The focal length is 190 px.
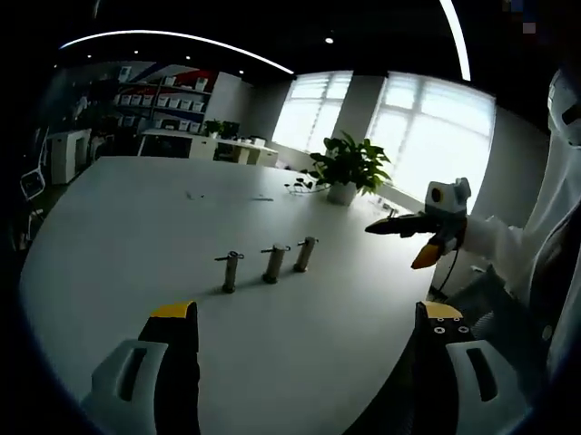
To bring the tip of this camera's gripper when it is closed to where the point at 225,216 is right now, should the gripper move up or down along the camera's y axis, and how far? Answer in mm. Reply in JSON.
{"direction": "up", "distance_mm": 71}

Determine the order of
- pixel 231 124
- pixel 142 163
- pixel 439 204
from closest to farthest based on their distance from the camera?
pixel 439 204 < pixel 142 163 < pixel 231 124

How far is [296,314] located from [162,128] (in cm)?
546.6

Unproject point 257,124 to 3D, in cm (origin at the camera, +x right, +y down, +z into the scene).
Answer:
(-121.3, -260.2, 460.8)

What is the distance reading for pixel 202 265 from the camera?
271 millimetres

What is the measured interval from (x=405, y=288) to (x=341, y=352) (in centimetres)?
27.2

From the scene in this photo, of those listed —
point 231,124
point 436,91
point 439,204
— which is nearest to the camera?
point 439,204

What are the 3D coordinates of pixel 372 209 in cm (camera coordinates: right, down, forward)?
(42.7, -7.0, 111.7)

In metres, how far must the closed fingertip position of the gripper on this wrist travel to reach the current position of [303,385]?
0.121

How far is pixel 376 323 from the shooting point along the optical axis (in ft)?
0.880

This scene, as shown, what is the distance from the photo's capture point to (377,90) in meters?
2.311

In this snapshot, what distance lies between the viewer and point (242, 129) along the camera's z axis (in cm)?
502.9

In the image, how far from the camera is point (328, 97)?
310.1 centimetres

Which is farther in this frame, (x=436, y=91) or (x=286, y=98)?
(x=286, y=98)

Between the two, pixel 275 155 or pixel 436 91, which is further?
pixel 275 155

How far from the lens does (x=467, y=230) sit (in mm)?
248

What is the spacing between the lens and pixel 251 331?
198 millimetres

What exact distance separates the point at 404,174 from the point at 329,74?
102.01 inches

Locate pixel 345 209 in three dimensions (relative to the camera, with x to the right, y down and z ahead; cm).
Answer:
(20.3, -5.4, 89.3)

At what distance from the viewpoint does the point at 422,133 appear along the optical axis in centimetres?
200.9

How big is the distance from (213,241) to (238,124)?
394.0 cm

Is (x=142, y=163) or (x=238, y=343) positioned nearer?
(x=238, y=343)

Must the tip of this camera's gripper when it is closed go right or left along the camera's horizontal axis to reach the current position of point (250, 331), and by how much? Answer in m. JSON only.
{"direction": "left", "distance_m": 0.066}

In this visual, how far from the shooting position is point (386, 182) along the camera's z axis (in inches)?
96.32

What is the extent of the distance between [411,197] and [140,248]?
257.8 centimetres

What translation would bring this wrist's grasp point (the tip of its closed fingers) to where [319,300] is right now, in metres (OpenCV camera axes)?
(0.023, 0.068, 0.173)

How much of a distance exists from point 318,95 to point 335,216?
11.713ft
